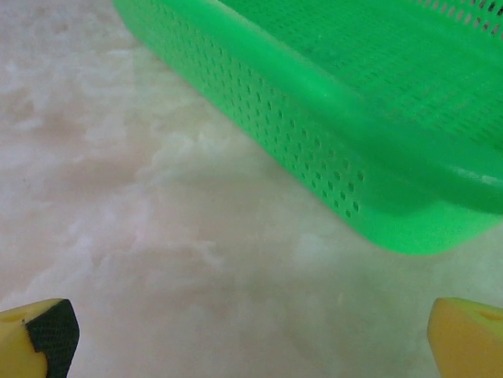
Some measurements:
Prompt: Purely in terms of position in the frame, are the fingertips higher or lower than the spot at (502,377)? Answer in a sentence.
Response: In the frame, the fingertips appear higher than the spot at (502,377).

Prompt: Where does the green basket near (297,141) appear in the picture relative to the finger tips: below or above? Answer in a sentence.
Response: The green basket near (297,141) appears above the finger tips in the picture.

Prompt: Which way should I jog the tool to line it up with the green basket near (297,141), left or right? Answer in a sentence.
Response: To line up with the green basket near (297,141), the gripper must shift right.

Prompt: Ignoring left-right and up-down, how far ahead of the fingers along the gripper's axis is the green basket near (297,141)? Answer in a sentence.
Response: Along the gripper's pointing direction, the green basket near (297,141) lies ahead of the fingertips by 7.9 centimetres.

